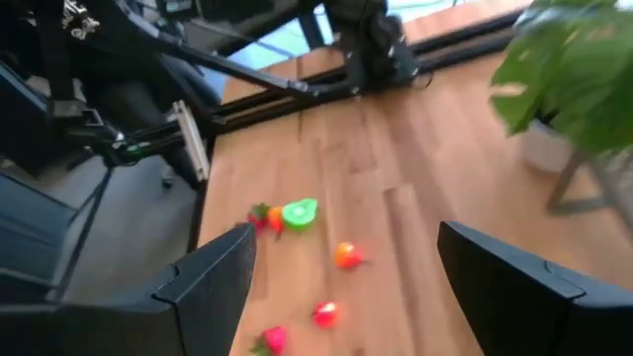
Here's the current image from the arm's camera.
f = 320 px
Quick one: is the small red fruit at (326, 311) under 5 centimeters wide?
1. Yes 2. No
1
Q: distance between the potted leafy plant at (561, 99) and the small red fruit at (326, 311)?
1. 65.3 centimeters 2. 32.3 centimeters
2
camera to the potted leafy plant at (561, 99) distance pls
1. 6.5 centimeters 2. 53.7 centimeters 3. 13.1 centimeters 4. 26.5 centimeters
4
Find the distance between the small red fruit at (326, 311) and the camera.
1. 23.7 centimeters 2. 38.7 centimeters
2
